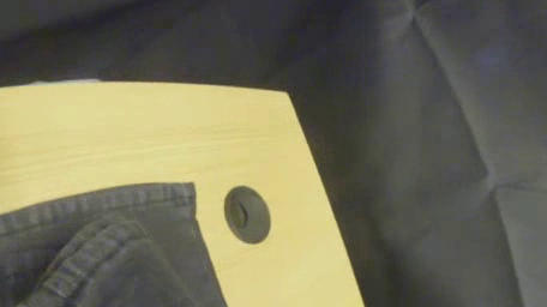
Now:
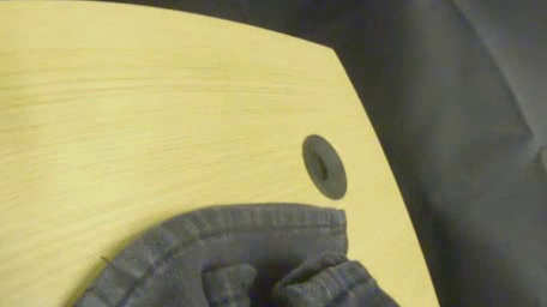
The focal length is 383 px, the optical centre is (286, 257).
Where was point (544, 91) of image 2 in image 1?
[502, 129]
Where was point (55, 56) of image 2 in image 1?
[11, 151]
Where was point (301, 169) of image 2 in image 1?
[220, 220]
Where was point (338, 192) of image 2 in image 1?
[257, 237]
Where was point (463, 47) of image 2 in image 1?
[426, 84]
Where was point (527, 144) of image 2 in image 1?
[481, 183]
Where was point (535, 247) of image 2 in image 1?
[482, 283]
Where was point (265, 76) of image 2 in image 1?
[198, 138]
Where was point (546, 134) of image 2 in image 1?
[502, 173]
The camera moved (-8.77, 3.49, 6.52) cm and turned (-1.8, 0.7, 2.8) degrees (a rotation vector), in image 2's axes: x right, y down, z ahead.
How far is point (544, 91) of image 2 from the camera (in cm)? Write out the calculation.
In image 1: (502, 129)
Lens distortion: too large to triangulate
Estimated depth ≈ 49.9 cm
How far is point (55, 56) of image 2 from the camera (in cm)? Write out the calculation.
In image 1: (11, 151)
Lens distortion: too large to triangulate
Estimated depth ≈ 15.1 cm
